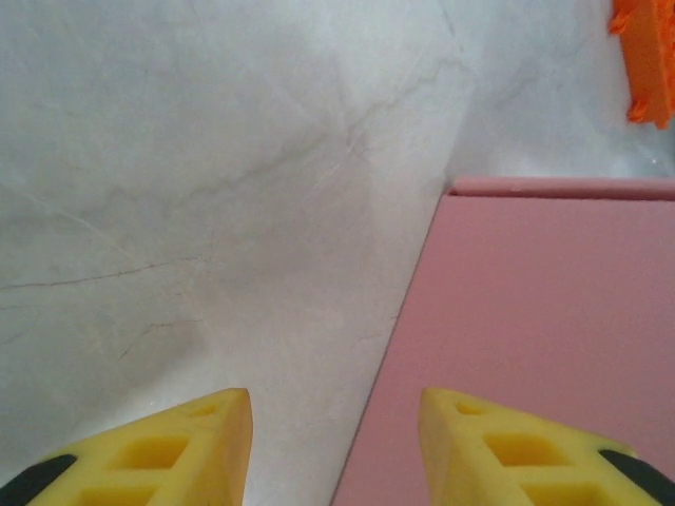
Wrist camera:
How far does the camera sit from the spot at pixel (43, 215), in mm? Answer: Its depth is about 84 millimetres.
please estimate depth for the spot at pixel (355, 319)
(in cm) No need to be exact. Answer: Somewhere near 14 centimetres.
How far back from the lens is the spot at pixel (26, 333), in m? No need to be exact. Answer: 0.08 metres from the camera.
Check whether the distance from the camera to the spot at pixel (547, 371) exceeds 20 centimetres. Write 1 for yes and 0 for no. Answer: 0
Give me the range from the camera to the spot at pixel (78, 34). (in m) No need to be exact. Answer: 0.08 metres.
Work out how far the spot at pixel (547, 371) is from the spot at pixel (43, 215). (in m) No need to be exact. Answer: Roughly 0.12 metres in a straight line.
